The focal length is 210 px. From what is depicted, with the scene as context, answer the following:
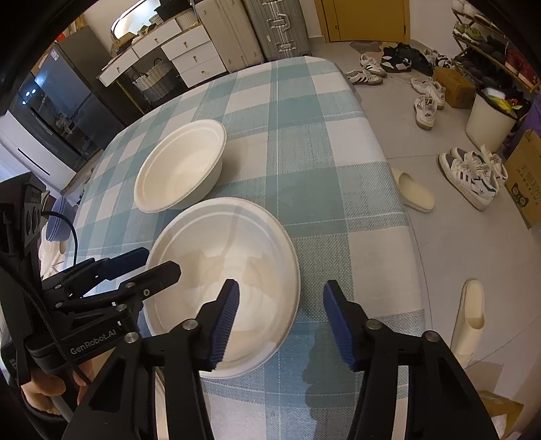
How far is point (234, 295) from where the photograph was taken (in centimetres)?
10.6

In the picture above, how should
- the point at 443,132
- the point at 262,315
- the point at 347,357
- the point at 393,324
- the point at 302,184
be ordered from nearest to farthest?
the point at 347,357
the point at 393,324
the point at 262,315
the point at 302,184
the point at 443,132

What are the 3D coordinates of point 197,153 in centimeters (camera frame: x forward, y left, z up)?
(26.1, 11.5, 11.3)

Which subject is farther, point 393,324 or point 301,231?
point 301,231

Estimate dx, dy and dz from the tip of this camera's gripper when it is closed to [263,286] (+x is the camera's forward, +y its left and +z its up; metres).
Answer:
(0.053, 0.016, -0.010)

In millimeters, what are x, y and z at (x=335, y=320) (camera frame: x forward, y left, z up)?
(93, -27, -42)

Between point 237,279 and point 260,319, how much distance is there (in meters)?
0.043

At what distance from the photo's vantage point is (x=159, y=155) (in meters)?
0.247

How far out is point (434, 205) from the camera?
2.004ft

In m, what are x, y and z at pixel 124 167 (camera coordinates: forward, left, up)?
(0.355, 0.351, 0.151)

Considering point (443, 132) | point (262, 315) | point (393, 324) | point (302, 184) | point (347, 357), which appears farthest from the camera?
point (443, 132)

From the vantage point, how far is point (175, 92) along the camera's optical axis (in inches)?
55.68

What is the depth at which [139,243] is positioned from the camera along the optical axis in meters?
0.249

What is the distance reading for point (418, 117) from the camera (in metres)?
0.715

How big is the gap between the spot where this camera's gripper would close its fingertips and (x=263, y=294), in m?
0.056

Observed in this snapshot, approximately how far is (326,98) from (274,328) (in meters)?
0.308

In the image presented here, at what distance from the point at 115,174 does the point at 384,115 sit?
1118 millimetres

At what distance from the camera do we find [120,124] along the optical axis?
55.05 inches

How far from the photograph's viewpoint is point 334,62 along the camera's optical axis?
1.137 metres

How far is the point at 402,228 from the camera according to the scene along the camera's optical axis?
16.9cm

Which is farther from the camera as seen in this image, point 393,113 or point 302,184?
point 393,113

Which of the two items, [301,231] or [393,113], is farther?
[393,113]

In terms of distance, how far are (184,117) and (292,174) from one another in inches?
11.99

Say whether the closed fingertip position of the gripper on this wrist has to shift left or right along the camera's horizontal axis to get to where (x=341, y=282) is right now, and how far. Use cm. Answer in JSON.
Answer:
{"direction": "right", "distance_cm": 5.1}

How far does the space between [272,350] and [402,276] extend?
0.123 meters

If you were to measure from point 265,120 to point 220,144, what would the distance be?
10.3 centimetres

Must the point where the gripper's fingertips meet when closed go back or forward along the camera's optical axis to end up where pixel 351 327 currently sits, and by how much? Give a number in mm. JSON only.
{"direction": "back", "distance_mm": 53}
